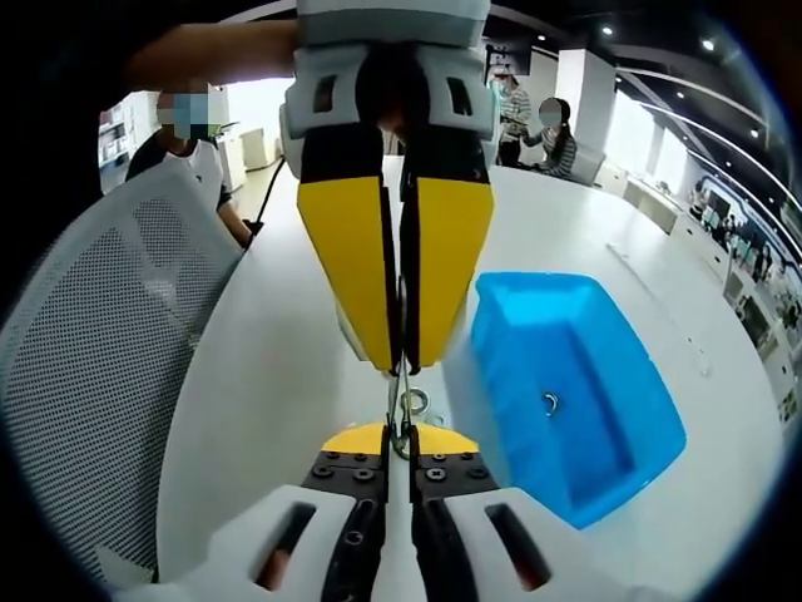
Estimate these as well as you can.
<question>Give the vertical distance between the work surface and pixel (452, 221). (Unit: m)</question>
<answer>0.129 m.</answer>
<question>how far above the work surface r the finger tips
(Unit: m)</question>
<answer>0.025 m.</answer>
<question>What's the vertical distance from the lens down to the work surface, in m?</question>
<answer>0.156 m.</answer>
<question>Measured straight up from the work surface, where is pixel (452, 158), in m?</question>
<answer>0.142 m.</answer>
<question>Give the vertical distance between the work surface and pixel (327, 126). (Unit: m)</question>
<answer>0.150 m.</answer>
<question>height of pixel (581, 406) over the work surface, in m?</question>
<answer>0.000 m.</answer>
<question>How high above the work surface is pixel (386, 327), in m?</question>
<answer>0.111 m.</answer>
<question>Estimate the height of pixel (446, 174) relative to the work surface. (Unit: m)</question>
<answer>0.138 m.</answer>
